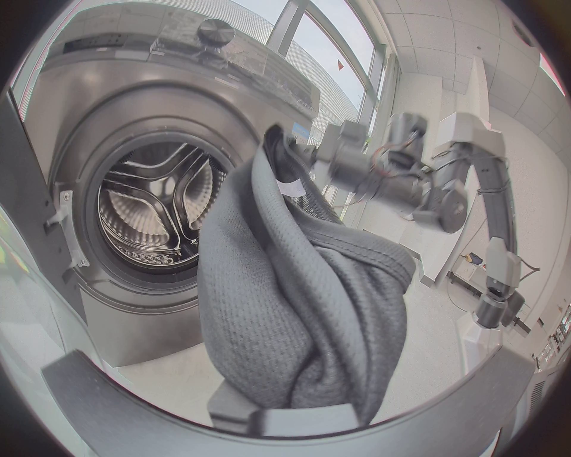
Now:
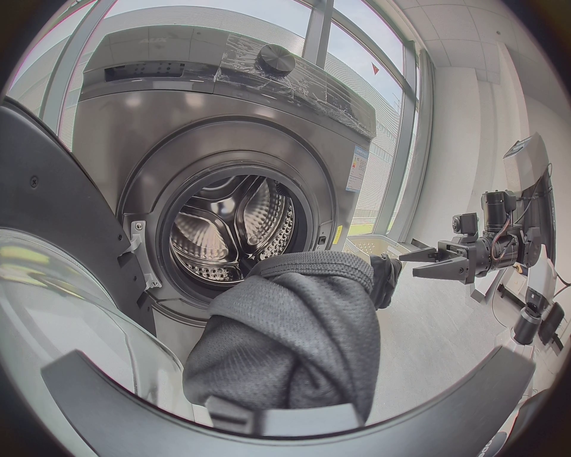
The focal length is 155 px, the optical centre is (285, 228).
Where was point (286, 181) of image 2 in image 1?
[214, 152]
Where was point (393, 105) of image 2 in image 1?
[353, 102]
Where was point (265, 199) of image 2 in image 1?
[209, 182]
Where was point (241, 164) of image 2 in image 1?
[167, 130]
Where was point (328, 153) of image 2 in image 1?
[262, 126]
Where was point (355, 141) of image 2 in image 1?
[294, 118]
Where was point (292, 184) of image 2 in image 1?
[221, 155]
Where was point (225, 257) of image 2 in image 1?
[166, 243]
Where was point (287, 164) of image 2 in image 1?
[216, 133]
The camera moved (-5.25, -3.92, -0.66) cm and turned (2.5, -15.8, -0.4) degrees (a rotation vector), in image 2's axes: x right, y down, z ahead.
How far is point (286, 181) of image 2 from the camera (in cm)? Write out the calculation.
In image 1: (214, 152)
Lens distortion: too large to triangulate
Depth ~ 27.3 cm
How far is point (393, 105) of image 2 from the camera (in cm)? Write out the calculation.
In image 1: (353, 102)
Lens distortion: too large to triangulate
Depth ~ 120.9 cm
